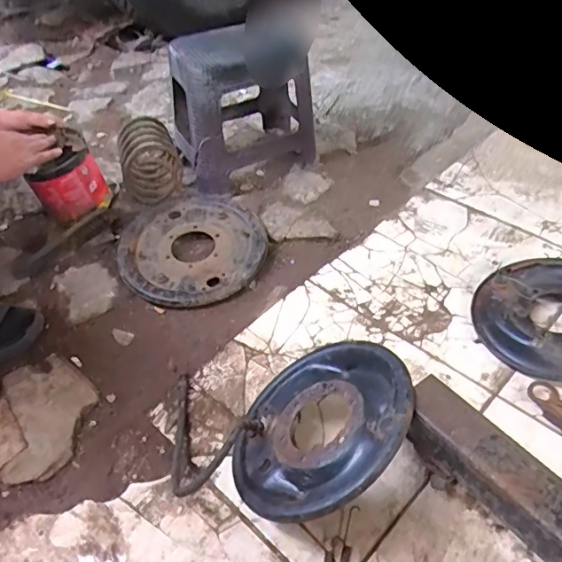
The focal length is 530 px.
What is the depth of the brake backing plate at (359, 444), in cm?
71.7
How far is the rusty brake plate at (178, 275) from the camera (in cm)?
111.0
